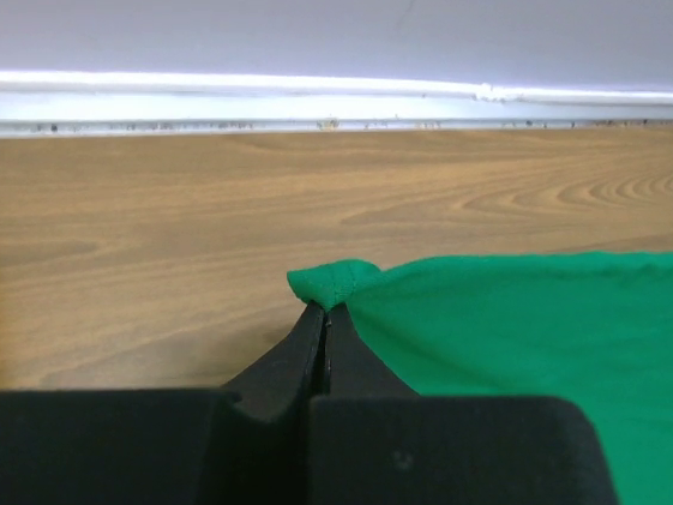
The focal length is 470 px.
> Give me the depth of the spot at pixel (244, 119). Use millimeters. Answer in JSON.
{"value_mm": 343}
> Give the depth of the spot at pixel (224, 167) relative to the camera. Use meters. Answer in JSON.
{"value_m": 0.309}
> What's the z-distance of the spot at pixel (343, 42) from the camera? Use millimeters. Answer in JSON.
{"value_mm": 326}
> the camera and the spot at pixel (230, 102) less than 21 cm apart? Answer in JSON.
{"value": false}
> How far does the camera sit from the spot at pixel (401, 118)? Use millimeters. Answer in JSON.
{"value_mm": 386}
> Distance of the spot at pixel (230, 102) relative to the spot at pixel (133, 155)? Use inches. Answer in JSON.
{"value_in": 3.3}
